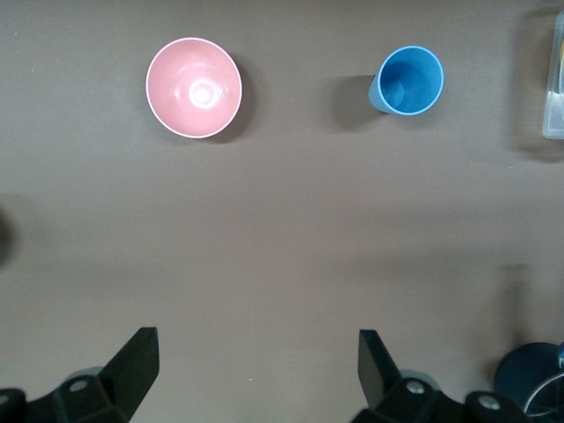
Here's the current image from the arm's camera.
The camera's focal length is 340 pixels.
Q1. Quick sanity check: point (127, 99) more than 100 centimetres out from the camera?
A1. no

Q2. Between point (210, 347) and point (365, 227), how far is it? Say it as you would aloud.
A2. thirty-five centimetres

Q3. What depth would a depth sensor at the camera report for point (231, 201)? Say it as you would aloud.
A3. fifty-six centimetres

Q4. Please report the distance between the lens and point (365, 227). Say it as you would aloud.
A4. fifty-seven centimetres

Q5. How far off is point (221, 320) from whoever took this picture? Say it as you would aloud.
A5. sixty centimetres

